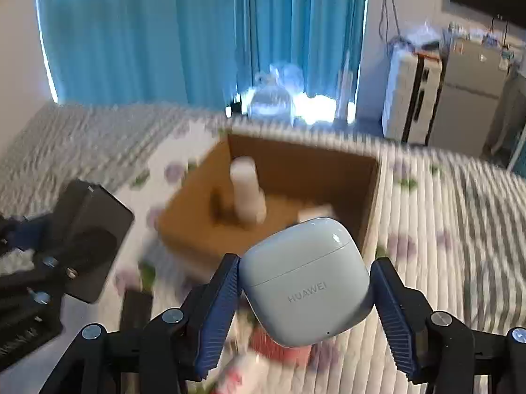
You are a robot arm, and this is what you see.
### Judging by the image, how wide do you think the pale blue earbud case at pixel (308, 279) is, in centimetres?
Close to 4.6 centimetres.

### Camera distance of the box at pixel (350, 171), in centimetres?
I'd say 39.0 centimetres.

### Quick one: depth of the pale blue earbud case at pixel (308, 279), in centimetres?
It's roughly 10.0 centimetres from the lens.

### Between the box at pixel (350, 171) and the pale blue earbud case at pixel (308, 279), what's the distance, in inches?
Just about 11.9 inches.

